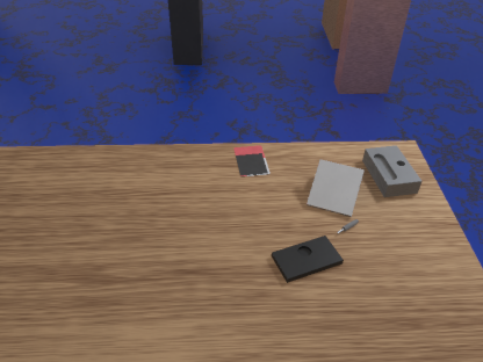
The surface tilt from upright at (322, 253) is 90°.
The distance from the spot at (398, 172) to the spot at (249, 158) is 26.7 cm.
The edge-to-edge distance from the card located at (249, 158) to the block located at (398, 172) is 17.8 cm.
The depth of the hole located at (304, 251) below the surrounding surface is 0.5 cm.
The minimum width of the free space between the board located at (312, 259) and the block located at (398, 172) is 14.9 cm.
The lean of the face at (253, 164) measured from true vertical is 90°.
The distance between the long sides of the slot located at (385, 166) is 1.9 cm.
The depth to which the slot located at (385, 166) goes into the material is 0.7 cm.
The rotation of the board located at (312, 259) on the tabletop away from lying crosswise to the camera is 23°.
